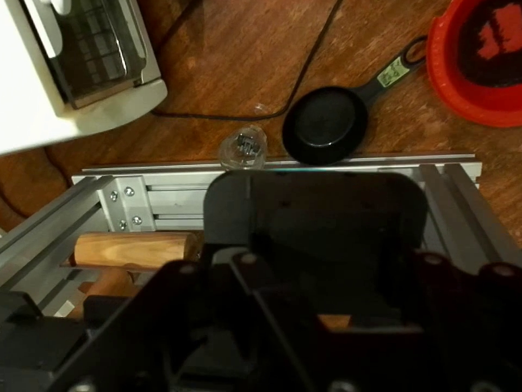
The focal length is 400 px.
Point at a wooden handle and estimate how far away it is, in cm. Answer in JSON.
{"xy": [134, 251], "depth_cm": 37.1}
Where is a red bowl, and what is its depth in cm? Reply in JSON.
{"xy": [496, 106], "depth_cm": 37.0}
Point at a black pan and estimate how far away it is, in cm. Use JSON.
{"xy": [324, 126], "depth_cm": 44.7}
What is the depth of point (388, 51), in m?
0.406
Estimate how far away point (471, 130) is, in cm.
42.3
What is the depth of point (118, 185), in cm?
48.3
